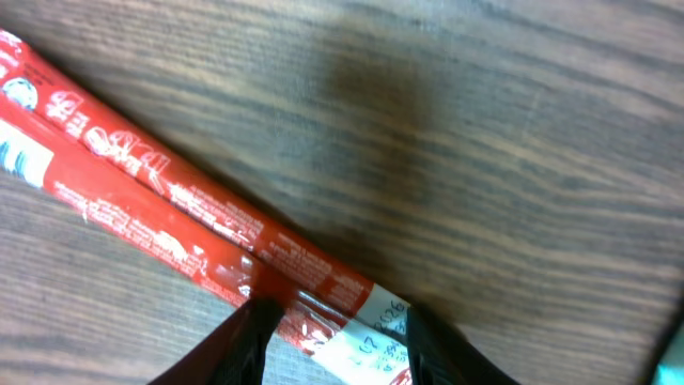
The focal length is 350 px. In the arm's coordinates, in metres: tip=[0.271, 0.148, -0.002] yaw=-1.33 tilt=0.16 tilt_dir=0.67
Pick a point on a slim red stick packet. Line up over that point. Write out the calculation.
Slim red stick packet: pixel (36, 86)
Where the gripper would land: (338, 315)
Offset right in the image ≈ -0.078 m
Offset up in the image ≈ 0.061 m
Image right, in the arm's axes = (cos(yaw), sin(yaw)) = (cos(-1.33), sin(-1.33)) = (0.238, -0.971)
Image up, in the arm's axes = (-sin(yaw), cos(yaw)) = (0.971, 0.238)
Move = offset right × image right + offset up × image up = -0.078 × (0.238, -0.971) + 0.061 × (0.971, 0.238) = (0.041, 0.090) m
Goal = tip + move = (0.271, 0.148) + (0.041, 0.090) = (0.312, 0.238) m
Distance to move = √(0.041² + 0.090²) = 0.099 m
Lined up already (within 0.02 m)? 0.099 ≥ 0.02, so no
